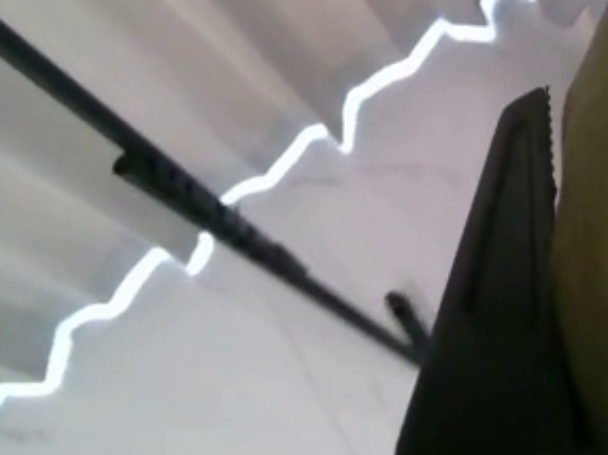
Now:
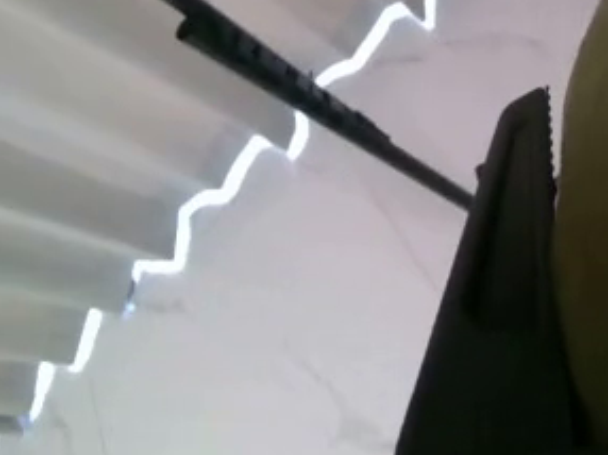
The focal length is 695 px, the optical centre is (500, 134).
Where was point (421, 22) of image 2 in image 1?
[339, 145]
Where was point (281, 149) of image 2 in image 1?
[181, 264]
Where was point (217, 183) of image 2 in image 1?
[106, 297]
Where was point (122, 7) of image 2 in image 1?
[32, 113]
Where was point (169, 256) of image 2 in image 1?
[39, 377]
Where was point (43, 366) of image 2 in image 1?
out of view
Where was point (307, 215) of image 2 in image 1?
[201, 337]
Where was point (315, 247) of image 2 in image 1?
[207, 372]
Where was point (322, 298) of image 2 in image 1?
[209, 429]
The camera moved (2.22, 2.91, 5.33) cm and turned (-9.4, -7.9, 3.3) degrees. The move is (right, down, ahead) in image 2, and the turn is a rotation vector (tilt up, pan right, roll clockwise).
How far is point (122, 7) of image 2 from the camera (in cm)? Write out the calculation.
Same point in image 1: (32, 113)
Lens distortion: too large to triangulate
Depth ≈ 122.0 cm
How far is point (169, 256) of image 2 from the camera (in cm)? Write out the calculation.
Same point in image 1: (39, 377)
Lens distortion: too large to triangulate
Depth ≈ 156.4 cm
